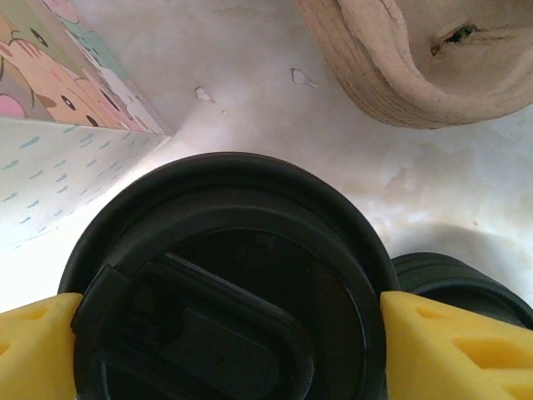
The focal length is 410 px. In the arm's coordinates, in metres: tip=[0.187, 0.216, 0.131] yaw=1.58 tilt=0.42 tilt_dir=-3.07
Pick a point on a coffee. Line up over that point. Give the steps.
Coffee: at (229, 271)
Where the gripper would land: (232, 314)
Offset right in the picture ≈ 0.000 m
Offset up in the picture ≈ 0.012 m
Picture right, in the arm's axes = (cos(yaw), sin(yaw)) = (cos(1.58), sin(1.58)) = (-0.009, 1.000)
Picture up, in the arm's axes = (-sin(yaw), cos(yaw)) = (-1.000, -0.009)
Move = offset right × picture right + offset up × picture up = 0.000 × (-0.009, 1.000) + 0.012 × (-1.000, -0.009) = (-0.012, 0.000) m
Target = tip + move = (0.187, 0.216) + (-0.012, 0.000) = (0.175, 0.216) m
Distance to move = √((-0.012)² + 0.000²) = 0.012 m
Lined up before the move (within 0.02 m)? 0.012 < 0.02, so yes
